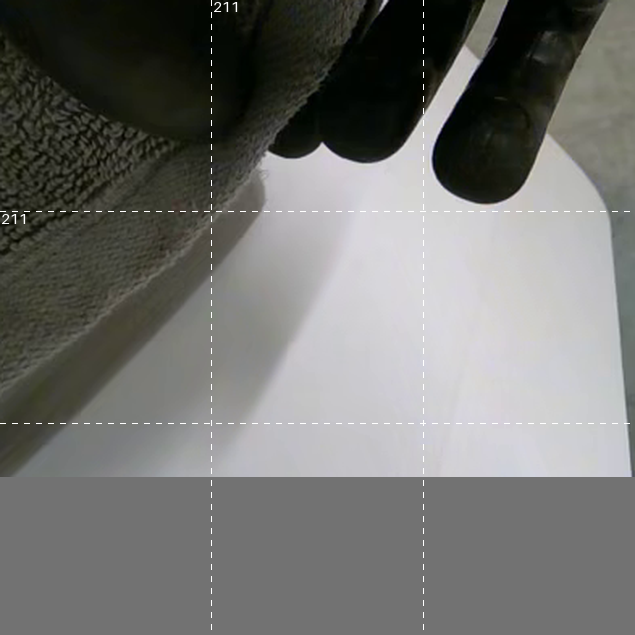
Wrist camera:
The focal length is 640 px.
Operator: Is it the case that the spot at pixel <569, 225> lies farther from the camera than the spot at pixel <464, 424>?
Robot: yes
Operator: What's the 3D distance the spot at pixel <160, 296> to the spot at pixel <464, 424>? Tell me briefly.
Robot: Roughly 14.8 cm.
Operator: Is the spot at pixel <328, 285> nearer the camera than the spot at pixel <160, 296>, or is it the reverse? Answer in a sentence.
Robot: The spot at pixel <160, 296> is nearer.
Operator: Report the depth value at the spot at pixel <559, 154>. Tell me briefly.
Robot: 59.2 cm from the camera.
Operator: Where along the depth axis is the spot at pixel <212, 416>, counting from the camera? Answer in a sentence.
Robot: The camera is 19.5 cm from the spot at pixel <212, 416>.
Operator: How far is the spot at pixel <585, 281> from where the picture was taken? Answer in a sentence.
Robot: That's 46.1 cm.
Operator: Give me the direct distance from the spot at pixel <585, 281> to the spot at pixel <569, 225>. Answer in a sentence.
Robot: They're about 5.9 cm apart.
